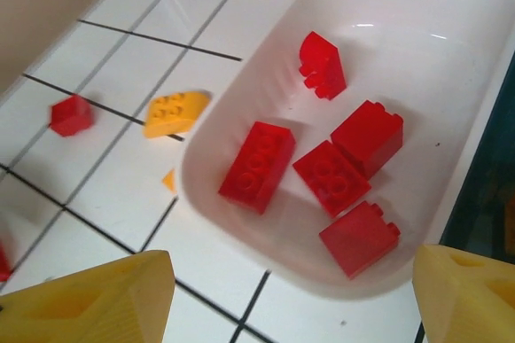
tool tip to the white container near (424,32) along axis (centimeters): 24.1
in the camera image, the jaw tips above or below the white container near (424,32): below
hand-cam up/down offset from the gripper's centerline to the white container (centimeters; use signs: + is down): -2.0
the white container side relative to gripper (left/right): right
